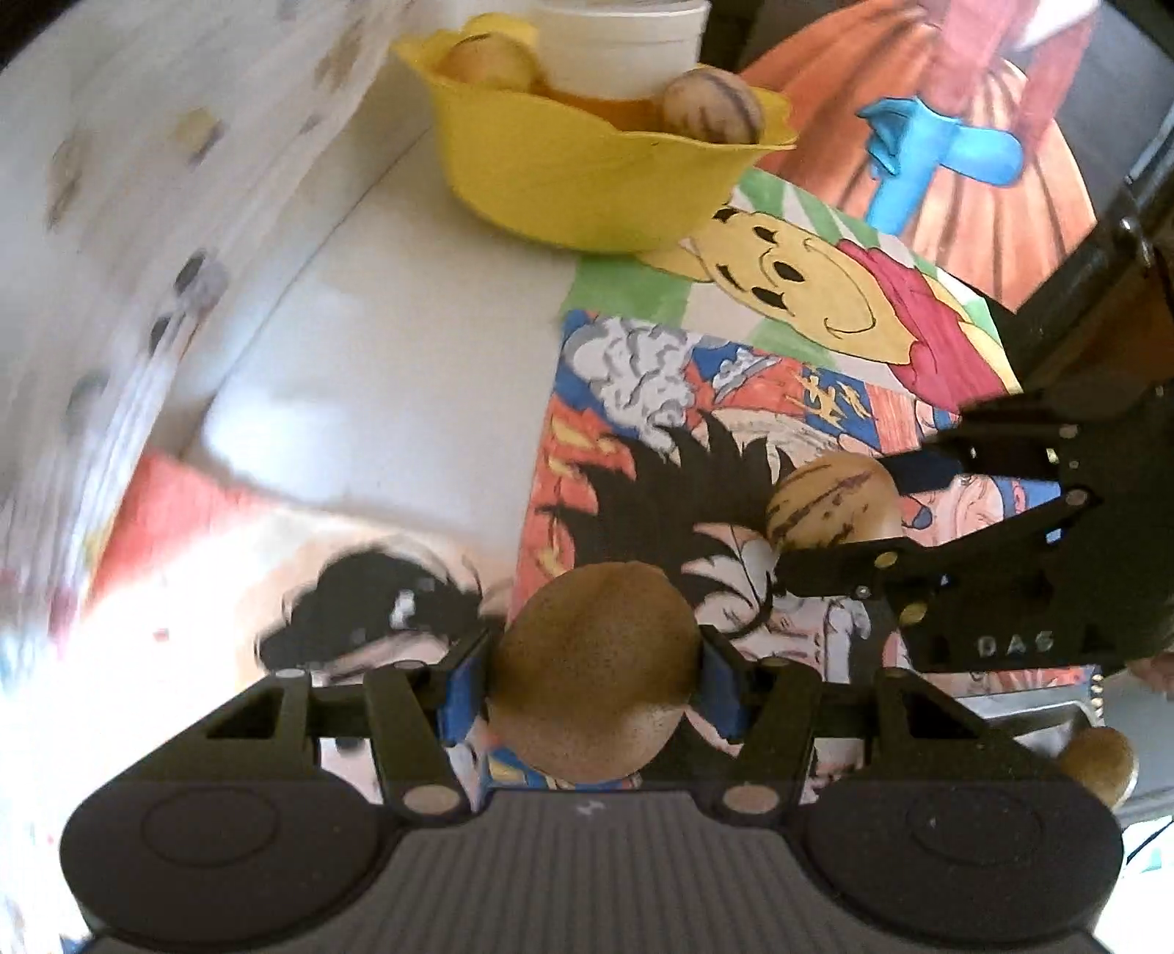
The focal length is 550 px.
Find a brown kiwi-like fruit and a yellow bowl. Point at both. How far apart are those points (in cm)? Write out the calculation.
Brown kiwi-like fruit: at (593, 674), depth ≈ 12.0 cm
Yellow bowl: at (540, 166), depth ≈ 20.4 cm
Gap across the image ≈ 18.9 cm
Depth gap = 20.4 - 12.0 = 8.4 cm
Straight-line distance = √(gap across the image² + depth gap²) = √(18.9² + 8.4²) = 20.7 cm
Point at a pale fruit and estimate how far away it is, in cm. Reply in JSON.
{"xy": [491, 61], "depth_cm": 19.0}
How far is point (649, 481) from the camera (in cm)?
21.4
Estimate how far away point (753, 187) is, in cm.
36.1
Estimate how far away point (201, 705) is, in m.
0.133
